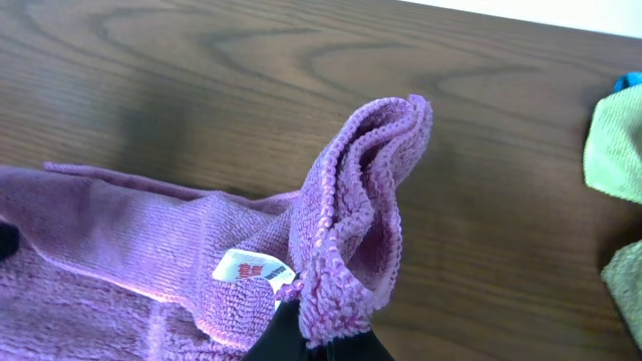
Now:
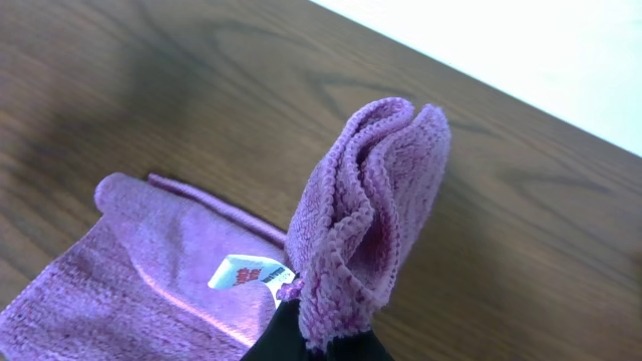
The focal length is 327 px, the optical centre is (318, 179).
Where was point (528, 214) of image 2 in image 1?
[447, 112]
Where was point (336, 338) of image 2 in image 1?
on the gripper
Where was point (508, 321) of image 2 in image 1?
[434, 221]
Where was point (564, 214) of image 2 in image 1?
[488, 103]
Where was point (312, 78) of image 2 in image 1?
[202, 44]
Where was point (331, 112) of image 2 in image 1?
[224, 70]
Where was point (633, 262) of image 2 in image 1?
[570, 131]
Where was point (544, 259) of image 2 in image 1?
[469, 151]
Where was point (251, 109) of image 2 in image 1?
[142, 88]
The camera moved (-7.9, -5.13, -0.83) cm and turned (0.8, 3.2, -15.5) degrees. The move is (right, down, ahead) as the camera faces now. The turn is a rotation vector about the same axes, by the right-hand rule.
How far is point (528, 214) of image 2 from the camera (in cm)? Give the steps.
Same point in image 1: (447, 112)
Lens distortion: small
Corrected for the turn = (447, 112) rotated by (-0.8, -3.2, 15.5) degrees = (438, 152)
Parallax in x = 438 − 528 = -90 px
Pixels from centre = 438 − 318 = 120 px
Depth = (focal length × move right − pixels from centre × move ahead) ÷ parallax = (327 × (-7.9) − 120 × (-0.83)) ÷ (-90) = (-2583.3 − (-99.6)) ÷ (-90) = -2483.7 ÷ (-90) = 27.6 cm
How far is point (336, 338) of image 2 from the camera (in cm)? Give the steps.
Same point in image 1: it moves with the camera, so can't triangulate
Depth ≈ 6.3 cm
